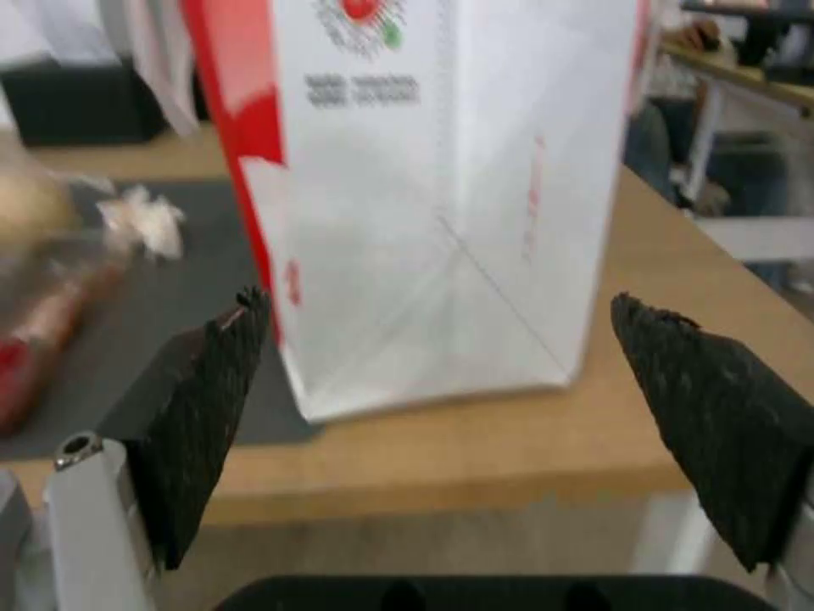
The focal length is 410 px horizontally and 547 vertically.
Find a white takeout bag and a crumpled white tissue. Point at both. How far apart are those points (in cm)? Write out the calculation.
White takeout bag: at (442, 195), depth ~ 24.0 cm
Crumpled white tissue: at (144, 222), depth ~ 44.1 cm
Difference across the image ~ 30.7 cm
Depth difference = 44.1 - 24.0 = 20.1 cm
Total distance = sqrt(difference across the image**2 + depth difference**2) = sqrt(30.7**2 + 20.1**2) = 36.7 cm
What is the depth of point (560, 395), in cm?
31.2
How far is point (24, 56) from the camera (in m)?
0.74
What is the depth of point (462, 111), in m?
0.23
